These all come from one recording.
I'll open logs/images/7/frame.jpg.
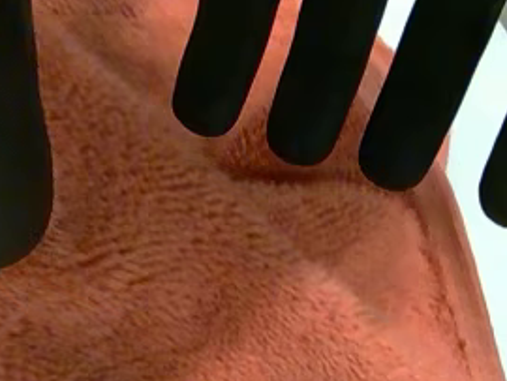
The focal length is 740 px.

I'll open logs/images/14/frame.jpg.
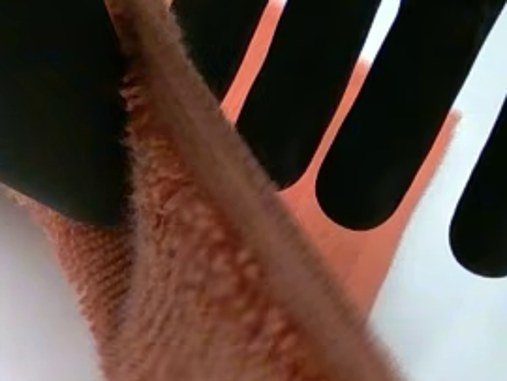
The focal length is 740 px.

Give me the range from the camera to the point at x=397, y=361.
Somewhere near 11.5 in.
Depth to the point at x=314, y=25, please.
The point at x=314, y=25 sits about 5.5 in away.
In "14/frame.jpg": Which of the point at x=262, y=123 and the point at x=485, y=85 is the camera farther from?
The more distant is the point at x=485, y=85.
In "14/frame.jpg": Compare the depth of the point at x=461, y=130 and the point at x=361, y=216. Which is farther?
It's the point at x=461, y=130.
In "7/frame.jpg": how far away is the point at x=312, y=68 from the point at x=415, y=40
Straight line: 0.8 in.
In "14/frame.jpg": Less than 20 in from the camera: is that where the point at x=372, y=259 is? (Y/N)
Y.
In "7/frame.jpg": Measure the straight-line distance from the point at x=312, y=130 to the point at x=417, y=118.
About 0.8 in, straight-line.
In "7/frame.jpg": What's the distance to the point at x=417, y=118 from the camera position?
About 6.0 in from the camera.
